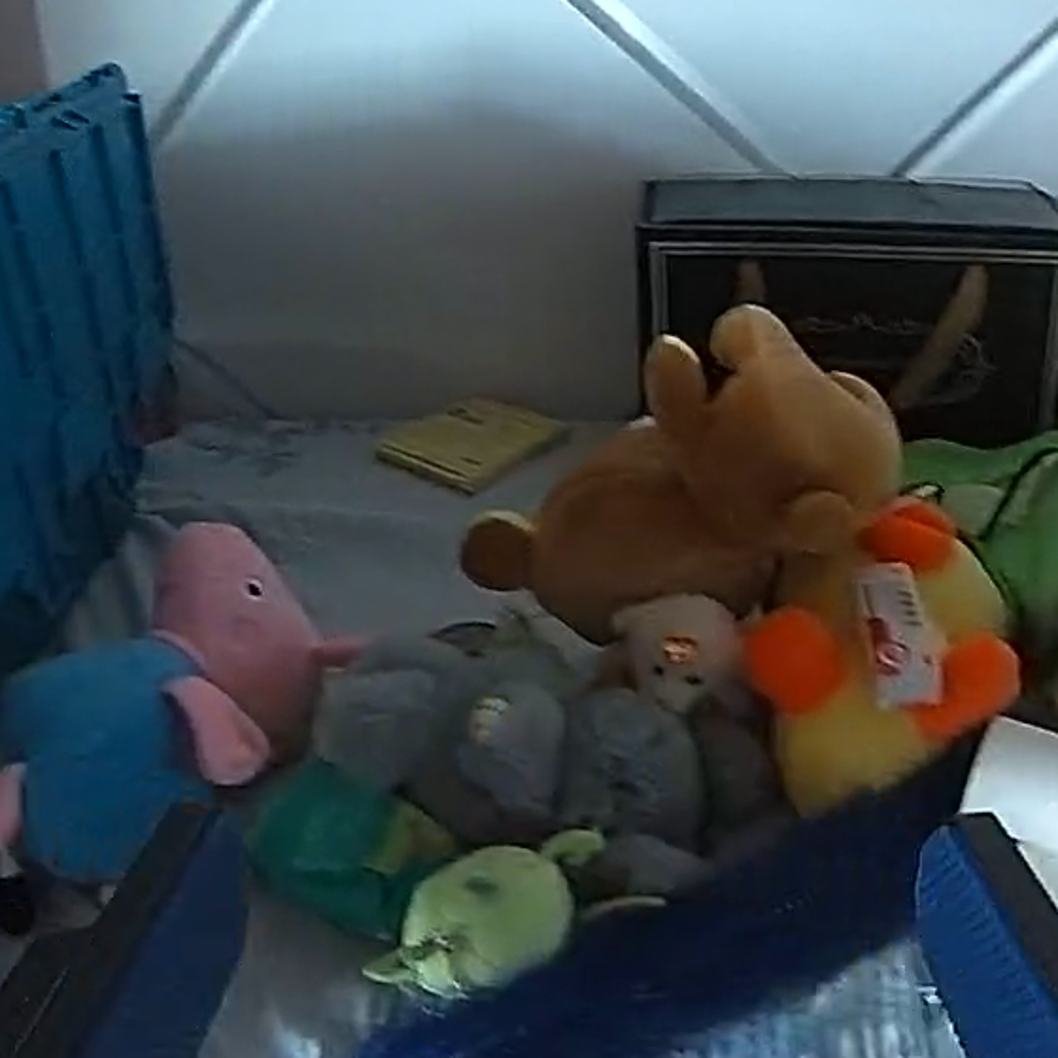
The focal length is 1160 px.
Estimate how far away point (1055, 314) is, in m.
0.68
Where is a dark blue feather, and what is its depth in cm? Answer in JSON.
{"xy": [671, 945], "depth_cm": 42.1}
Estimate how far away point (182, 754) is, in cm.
48.2
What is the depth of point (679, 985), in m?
0.41
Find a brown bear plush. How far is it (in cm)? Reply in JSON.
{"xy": [709, 454], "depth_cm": 49.6}
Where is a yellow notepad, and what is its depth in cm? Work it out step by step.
Pixel: (473, 444)
Edges: (405, 470), (553, 417)
Size in the image = √((553 − 405)² + (470 − 417)²) = 157 px
True size ≈ 11.8 cm
Depth = focal length × true size ÷ size in the image = 1160 × 11.8 ÷ 157 = 87.2 cm
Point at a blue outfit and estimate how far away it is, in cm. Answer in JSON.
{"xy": [142, 699], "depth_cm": 47.6}
